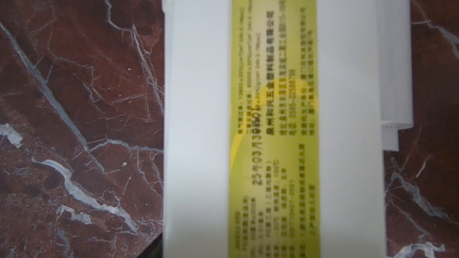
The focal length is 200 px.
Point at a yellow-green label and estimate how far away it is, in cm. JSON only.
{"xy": [274, 239], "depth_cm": 6.4}
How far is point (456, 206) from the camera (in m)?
0.149
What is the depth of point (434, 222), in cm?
15.0
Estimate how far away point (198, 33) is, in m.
0.070
